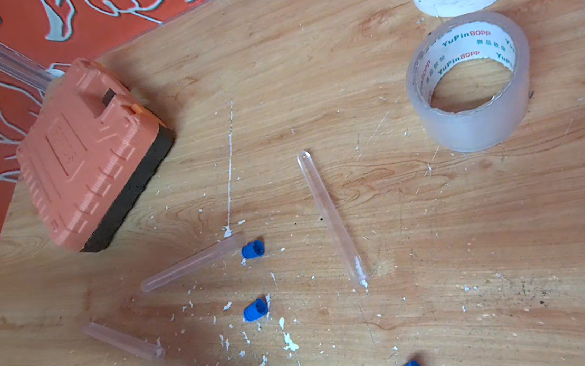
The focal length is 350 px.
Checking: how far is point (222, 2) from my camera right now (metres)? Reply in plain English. In camera coordinates, point (222, 2) has a depth of 0.604 m.
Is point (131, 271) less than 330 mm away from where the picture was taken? no
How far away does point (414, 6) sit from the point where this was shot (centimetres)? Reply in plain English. From the viewpoint of this photo, point (414, 6) is 37.4 cm away.
